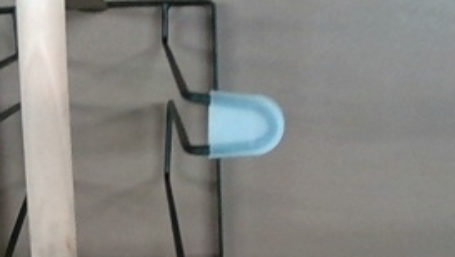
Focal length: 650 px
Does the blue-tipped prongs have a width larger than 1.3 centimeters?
yes
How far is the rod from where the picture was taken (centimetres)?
17.9 centimeters
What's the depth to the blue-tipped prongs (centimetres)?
20.5 centimeters
